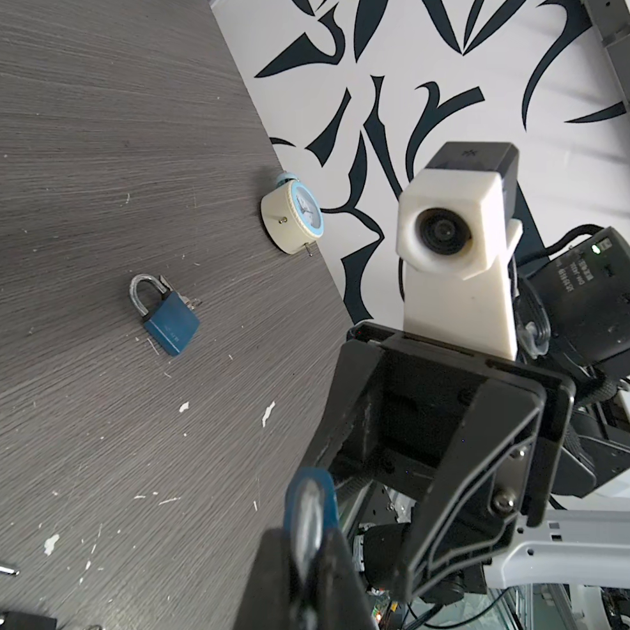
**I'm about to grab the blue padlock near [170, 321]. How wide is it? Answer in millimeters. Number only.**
43

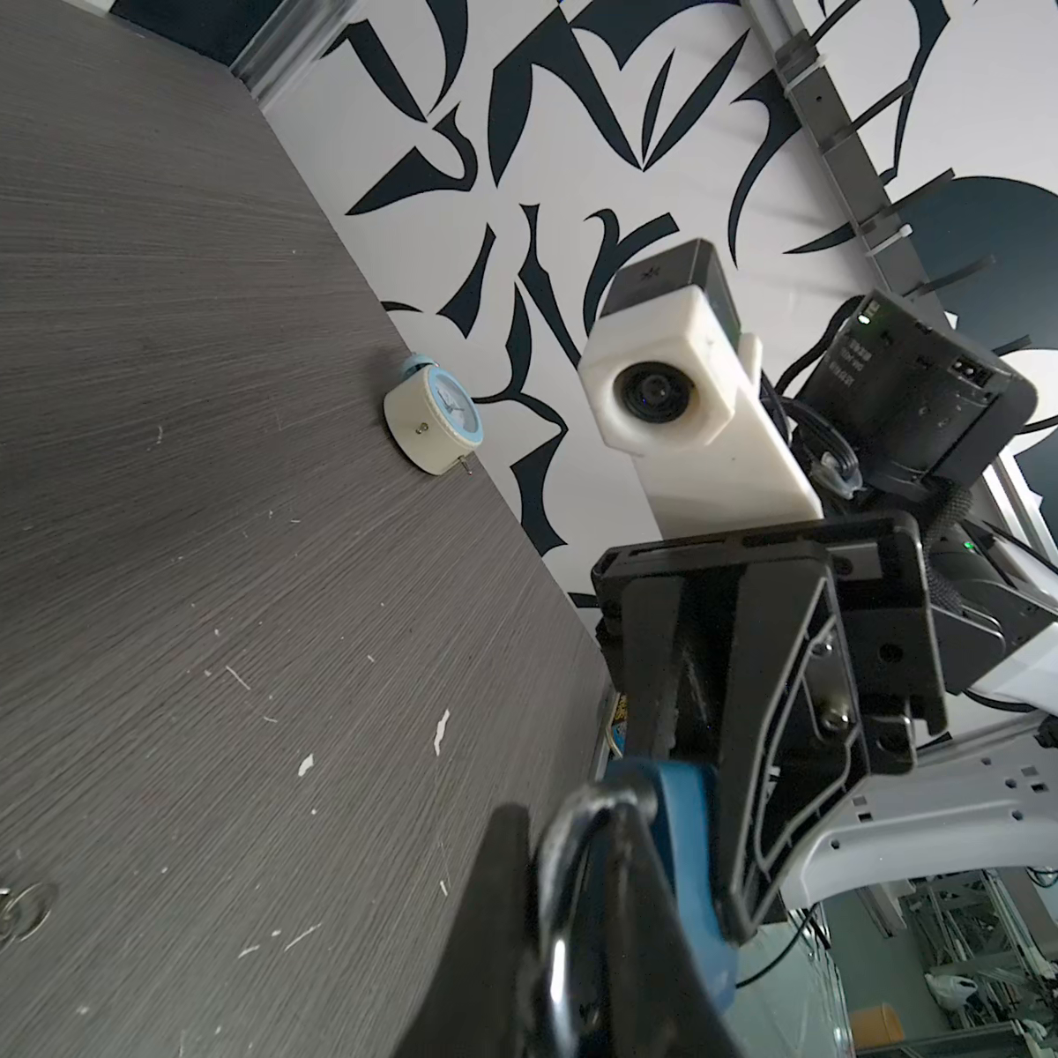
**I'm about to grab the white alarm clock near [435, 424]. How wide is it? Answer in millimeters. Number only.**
81

